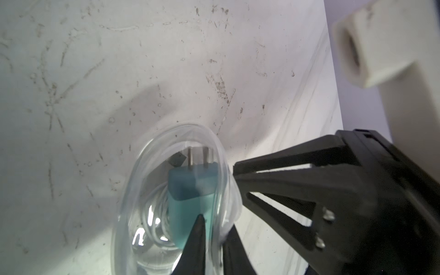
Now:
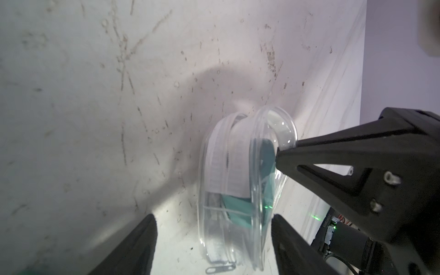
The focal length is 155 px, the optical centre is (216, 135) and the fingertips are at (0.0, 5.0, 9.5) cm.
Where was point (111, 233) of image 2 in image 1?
[33, 272]
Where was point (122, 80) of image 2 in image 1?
[51, 121]
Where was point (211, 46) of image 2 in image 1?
[149, 83]
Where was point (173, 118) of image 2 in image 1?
[109, 150]
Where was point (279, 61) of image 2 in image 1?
[231, 89]
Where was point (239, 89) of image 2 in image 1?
[185, 117]
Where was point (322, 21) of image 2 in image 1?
[278, 50]
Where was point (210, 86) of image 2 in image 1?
[151, 118]
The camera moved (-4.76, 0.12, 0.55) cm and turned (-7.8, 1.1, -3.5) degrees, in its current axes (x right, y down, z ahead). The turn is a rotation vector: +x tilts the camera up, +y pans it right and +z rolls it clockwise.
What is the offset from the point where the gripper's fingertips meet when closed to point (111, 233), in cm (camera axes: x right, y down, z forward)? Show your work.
In image 1: (33, 272)
Lens distortion: small
Corrected for the turn = (33, 272) rotated by (7.8, -1.1, 3.5) degrees = (37, 231)
Disparity in x = 37 - 111 = -74 px
Pixels from centre = 37 - 216 = -179 px
Depth = (focal length * move right - pixels from centre * move ahead) / disparity = (155 * (-4.76) - (-179) * 0.55) / (-74) = (-737.8 - (-98.45)) / (-74) = -639.35 / (-74) = 8.6 cm
Right of the camera ≈ -5.9 cm
Down from the camera ≈ 5.2 cm
From the fingertips = (right, down, depth) - fingertips = (-5.9, 5.2, 8.6) - (0.0, 5.0, 9.5) = (-5.9, 0.2, -0.9) cm
Between the fingers? no
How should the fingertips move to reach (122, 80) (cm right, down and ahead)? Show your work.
In image 1: (51, 121)
Lens distortion: small
Corrected for the turn = (51, 121) rotated by (7.8, -1.1, 3.5) degrees = (42, 88)
Disparity in x = 42 - 122 = -80 px
Pixels from centre = 42 - 216 = -174 px
Depth = (focal length * move right - pixels from centre * move ahead) / disparity = (155 * (-4.76) - (-174) * 0.55) / (-80) = (-737.8 - (-95.7)) / (-80) = -642.1 / (-80) = 8.0 cm
Right of the camera ≈ -4.9 cm
Down from the camera ≈ -2.7 cm
From the fingertips = (right, down, depth) - fingertips = (-4.9, -2.7, 8.0) - (0.0, 5.0, 9.5) = (-4.9, -7.7, -1.5) cm
Between the fingers? no
